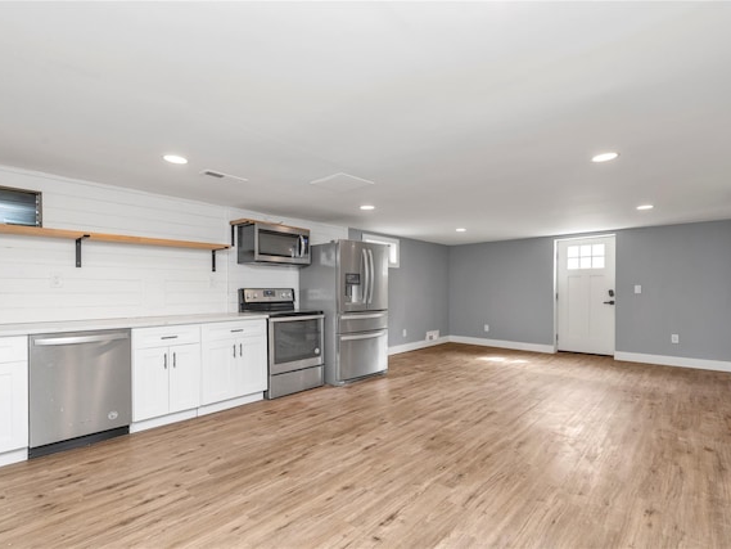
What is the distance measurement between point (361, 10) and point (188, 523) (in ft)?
8.12

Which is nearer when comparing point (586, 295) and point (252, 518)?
point (252, 518)

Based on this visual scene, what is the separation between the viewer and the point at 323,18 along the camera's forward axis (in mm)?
1449

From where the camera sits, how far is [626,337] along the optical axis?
6203 mm

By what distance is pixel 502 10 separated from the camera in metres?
1.39

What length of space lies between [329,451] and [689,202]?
4657 millimetres

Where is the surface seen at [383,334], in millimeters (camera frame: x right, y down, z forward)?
(251, 829, 5418)

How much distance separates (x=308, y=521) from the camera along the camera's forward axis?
6.74ft

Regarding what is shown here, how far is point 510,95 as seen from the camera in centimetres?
199

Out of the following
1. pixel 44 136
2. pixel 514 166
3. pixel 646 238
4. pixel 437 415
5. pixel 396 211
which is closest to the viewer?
pixel 44 136

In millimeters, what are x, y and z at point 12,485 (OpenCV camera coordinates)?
(-2170, 1295, 2476)

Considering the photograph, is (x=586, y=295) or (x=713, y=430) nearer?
(x=713, y=430)

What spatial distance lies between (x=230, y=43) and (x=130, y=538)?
231 centimetres

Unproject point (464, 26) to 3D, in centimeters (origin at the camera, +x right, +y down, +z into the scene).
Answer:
(37, -93, 147)

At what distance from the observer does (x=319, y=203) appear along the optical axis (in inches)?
177

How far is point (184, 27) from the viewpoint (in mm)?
1508

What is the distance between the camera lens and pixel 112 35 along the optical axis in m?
1.56

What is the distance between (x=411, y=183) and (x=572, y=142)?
4.64 ft

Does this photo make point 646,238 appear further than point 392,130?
Yes

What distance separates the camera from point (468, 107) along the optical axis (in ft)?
6.98

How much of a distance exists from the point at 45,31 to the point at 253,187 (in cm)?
227

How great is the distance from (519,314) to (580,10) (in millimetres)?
6606

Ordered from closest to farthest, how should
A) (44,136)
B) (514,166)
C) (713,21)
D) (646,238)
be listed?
(713,21), (44,136), (514,166), (646,238)
